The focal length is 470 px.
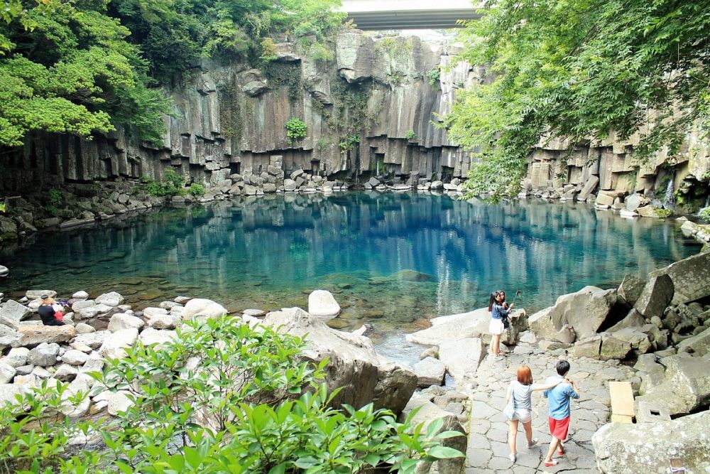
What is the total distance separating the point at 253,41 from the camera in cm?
4203

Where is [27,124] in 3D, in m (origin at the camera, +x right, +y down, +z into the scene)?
(-13.03, -4.49, 18.73)

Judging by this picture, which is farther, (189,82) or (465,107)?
(189,82)

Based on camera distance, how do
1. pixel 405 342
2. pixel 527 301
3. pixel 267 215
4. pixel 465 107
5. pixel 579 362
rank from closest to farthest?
pixel 579 362 → pixel 405 342 → pixel 527 301 → pixel 465 107 → pixel 267 215

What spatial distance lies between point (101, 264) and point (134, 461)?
58.7ft

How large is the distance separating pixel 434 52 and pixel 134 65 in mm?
27393

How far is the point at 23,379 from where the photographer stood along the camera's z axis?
838 cm

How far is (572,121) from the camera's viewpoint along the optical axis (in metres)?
10.4

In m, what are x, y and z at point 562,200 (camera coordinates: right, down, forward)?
(17.04, -3.03, 38.66)

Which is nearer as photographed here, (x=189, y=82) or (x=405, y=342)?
(x=405, y=342)

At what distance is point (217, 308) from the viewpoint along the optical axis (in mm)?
12680

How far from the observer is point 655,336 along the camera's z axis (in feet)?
30.5

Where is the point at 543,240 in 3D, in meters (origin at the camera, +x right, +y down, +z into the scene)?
(9.43, 0.18, 23.58)

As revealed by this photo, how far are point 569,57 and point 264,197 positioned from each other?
117 feet

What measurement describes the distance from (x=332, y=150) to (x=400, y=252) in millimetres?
27707

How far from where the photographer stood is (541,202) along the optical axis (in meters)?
37.7

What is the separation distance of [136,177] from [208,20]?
14.8 m

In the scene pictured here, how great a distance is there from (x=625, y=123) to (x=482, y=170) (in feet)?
10.3

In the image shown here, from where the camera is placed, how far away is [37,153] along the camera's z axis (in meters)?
26.6

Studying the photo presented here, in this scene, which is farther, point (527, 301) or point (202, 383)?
point (527, 301)

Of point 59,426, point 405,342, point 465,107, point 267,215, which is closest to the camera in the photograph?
point 59,426

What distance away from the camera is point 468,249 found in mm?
22922

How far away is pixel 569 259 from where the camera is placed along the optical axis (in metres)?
19.5
